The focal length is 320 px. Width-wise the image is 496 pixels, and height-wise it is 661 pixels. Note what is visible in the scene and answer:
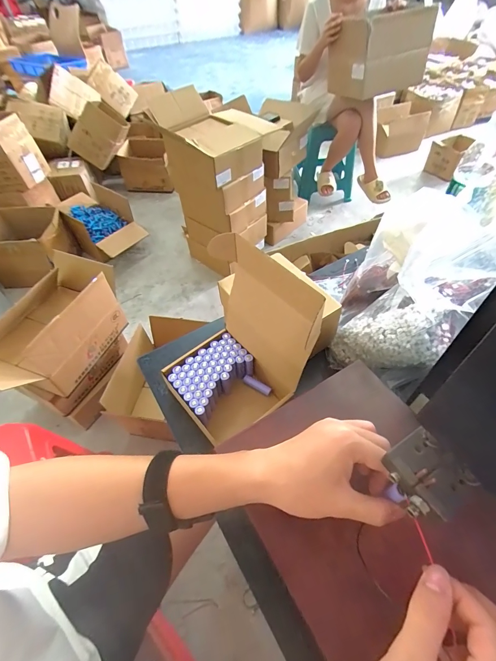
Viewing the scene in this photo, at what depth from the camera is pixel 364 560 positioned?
0.275 metres

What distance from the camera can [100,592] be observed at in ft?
1.486

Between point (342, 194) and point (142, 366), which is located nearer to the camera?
point (142, 366)

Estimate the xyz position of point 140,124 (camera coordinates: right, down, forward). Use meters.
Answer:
(-0.694, -1.338, 2.054)

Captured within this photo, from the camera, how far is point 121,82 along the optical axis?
2112mm

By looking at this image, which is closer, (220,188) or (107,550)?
(107,550)

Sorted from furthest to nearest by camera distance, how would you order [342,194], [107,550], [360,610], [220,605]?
[342,194] → [220,605] → [107,550] → [360,610]

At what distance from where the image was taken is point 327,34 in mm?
1477

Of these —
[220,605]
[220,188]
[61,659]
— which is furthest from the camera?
[220,188]

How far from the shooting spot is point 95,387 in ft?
3.818

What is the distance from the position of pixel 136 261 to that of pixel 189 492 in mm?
1674

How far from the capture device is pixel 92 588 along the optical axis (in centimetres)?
45.0

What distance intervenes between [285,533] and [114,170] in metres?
2.463

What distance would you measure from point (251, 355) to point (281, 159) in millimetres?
1351

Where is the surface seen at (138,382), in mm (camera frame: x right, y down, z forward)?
(-417, 198, 1203)

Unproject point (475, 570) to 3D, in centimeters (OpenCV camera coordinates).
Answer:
(19.2, 20.3, 26.8)

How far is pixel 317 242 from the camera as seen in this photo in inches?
46.90

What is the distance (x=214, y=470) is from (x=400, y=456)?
0.513ft

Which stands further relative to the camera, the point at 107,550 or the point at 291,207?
the point at 291,207

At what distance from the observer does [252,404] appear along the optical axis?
1.679 feet

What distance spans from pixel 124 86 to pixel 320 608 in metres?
2.742

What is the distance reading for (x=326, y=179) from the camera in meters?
1.962

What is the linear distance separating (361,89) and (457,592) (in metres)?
1.786
